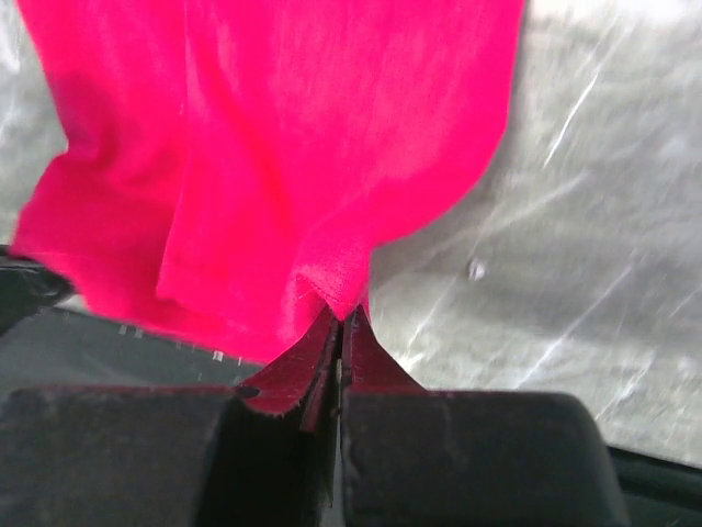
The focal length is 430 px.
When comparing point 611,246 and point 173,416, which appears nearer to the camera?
point 173,416

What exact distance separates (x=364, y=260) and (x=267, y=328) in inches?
2.62

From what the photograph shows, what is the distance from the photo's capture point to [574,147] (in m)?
0.151

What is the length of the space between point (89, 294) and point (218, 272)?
0.165ft

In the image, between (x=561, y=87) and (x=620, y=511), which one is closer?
(x=620, y=511)

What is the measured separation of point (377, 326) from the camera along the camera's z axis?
0.203m

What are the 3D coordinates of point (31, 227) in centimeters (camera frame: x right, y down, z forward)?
(-13.4, -1.4, 17.4)

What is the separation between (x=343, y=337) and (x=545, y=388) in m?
0.124

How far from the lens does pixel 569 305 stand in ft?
0.568

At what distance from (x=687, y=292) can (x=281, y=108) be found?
6.68 inches

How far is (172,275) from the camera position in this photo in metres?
0.183

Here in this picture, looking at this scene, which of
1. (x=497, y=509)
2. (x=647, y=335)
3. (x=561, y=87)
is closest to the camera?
(x=497, y=509)

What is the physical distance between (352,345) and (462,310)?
3.76 inches

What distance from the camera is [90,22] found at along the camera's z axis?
6.92 inches

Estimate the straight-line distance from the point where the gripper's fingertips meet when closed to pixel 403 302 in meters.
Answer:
0.051

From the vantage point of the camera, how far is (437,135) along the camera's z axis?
0.157 metres

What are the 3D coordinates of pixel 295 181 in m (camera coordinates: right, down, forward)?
(-0.027, -0.033, 0.180)

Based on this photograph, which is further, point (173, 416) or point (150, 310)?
point (150, 310)

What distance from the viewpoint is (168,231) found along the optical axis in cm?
19.0

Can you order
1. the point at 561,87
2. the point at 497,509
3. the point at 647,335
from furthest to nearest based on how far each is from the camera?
the point at 647,335
the point at 561,87
the point at 497,509

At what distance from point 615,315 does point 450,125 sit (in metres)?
0.099

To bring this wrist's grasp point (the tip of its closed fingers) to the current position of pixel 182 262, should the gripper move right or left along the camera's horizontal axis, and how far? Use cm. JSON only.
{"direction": "left", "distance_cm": 7.1}

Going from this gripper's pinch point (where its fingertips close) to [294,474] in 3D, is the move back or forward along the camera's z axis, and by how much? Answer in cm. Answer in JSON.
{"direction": "back", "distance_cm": 9.2}

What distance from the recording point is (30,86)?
0.204 meters

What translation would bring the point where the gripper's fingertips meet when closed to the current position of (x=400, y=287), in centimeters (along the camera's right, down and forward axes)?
(2.3, -0.7, 4.2)

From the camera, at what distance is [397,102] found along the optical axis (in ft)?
0.517

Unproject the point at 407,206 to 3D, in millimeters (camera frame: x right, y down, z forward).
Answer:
(19, -21, 170)
